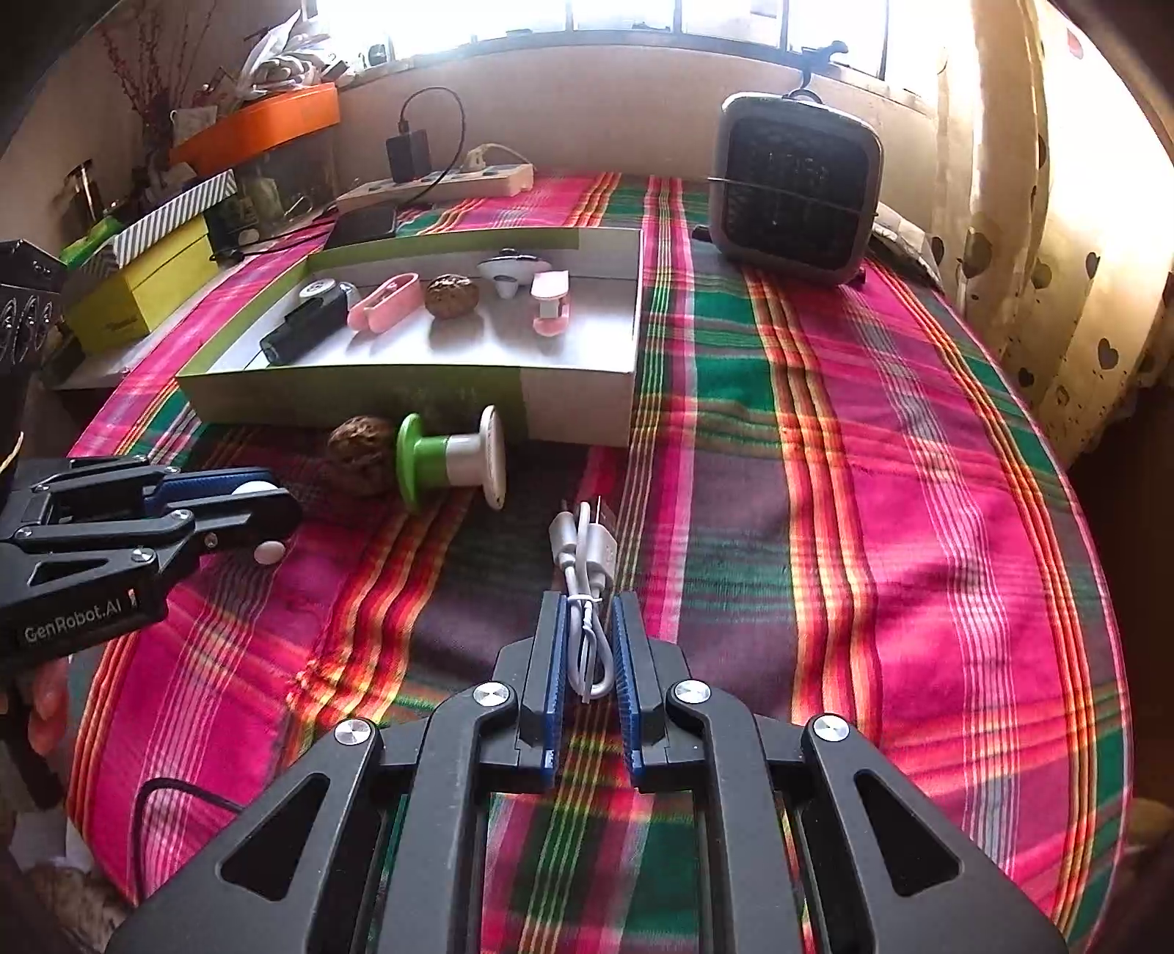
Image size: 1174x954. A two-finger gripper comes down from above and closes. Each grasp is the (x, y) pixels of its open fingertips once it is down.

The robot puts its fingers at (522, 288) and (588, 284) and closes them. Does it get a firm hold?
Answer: No

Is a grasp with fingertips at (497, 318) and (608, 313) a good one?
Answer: Yes

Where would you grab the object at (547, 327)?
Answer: [[515, 318], [590, 315]]

